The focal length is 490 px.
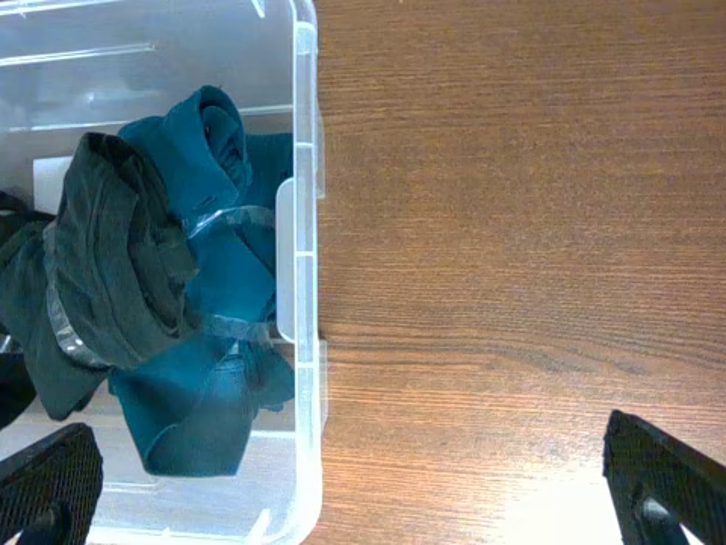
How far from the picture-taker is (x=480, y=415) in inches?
13.80

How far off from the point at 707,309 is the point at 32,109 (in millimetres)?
505

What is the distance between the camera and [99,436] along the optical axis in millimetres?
373

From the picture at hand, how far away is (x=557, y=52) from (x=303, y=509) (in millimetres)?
342

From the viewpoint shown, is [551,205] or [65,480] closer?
[65,480]

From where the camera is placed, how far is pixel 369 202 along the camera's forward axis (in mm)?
365

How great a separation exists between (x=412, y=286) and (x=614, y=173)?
0.161 meters

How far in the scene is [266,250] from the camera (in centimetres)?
28.9

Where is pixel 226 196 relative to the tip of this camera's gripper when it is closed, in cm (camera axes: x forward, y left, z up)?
(19.1, 7.5, 8.0)

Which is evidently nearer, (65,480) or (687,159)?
(65,480)

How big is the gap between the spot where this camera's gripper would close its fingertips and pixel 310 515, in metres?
0.153

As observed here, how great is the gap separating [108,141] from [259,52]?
10.2 cm

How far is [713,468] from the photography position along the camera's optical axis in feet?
0.246

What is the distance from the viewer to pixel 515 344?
1.151 ft

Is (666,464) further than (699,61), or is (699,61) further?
(699,61)

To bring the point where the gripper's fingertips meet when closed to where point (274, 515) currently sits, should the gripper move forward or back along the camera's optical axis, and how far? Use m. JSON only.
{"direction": "forward", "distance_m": 0.146}

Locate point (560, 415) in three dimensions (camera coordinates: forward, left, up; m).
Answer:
(0.346, -0.135, -0.098)

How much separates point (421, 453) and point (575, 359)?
4.94 inches

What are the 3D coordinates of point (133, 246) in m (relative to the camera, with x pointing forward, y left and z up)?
(0.252, 0.121, 0.014)

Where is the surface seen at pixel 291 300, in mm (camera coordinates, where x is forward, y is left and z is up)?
(252, 37, -14)

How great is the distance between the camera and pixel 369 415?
357 millimetres

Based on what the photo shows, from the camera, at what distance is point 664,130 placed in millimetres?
350

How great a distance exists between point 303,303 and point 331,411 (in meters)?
0.162

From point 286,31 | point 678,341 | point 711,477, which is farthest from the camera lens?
point 678,341

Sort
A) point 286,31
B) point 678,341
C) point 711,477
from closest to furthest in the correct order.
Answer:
point 711,477
point 286,31
point 678,341

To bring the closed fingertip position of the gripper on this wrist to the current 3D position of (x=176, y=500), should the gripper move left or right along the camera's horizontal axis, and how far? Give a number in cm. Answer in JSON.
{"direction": "left", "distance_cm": 9.2}

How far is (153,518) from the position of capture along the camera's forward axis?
23.6 centimetres
